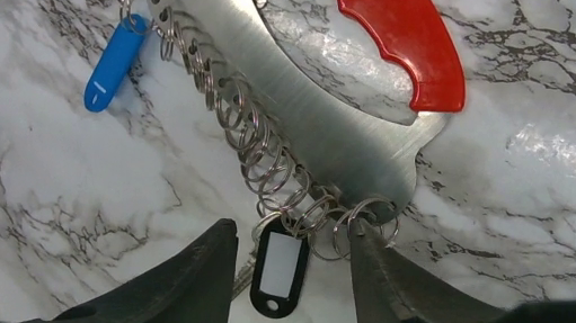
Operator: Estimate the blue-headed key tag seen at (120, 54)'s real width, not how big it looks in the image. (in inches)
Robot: To grasp the blue-headed key tag seen at (120, 54), the gripper must open about 0.5 in.
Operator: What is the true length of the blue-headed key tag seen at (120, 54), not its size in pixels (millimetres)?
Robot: At its longest, the blue-headed key tag seen at (120, 54) measures roughly 48 mm.
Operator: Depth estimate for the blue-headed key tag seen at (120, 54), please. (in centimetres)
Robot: The z-distance from the camera to the blue-headed key tag seen at (120, 54) is 19.5 cm.
